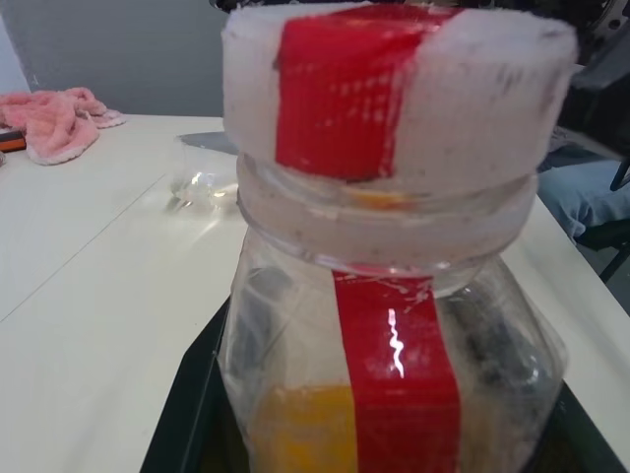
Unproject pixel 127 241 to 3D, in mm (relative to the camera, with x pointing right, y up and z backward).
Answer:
(-160, -2, -328)

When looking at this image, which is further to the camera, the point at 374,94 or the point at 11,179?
the point at 11,179

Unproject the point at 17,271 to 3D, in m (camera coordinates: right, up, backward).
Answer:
(-0.230, -0.025, -0.296)

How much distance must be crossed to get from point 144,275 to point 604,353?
311mm

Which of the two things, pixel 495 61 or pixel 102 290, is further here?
pixel 102 290

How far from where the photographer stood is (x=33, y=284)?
0.283 meters

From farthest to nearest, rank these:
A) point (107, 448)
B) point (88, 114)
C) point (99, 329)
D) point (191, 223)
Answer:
point (88, 114), point (191, 223), point (99, 329), point (107, 448)

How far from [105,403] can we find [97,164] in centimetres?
36.6

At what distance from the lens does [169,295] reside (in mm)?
270

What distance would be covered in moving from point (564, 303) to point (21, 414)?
333mm

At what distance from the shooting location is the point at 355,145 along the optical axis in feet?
0.308

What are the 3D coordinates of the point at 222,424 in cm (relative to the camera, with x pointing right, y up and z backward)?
(-1.5, -3.0, -6.2)

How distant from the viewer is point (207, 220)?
0.355 m

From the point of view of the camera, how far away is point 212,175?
368 millimetres

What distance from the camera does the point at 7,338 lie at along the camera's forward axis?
239 millimetres

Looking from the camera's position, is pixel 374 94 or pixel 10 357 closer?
pixel 374 94

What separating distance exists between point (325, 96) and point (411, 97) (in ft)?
0.065

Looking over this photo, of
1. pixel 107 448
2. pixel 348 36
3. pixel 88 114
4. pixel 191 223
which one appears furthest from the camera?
pixel 88 114

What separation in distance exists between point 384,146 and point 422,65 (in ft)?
0.064

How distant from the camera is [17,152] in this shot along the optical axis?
51.6cm

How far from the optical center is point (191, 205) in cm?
37.9

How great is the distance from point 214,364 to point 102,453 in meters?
0.158

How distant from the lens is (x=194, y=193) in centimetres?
37.2
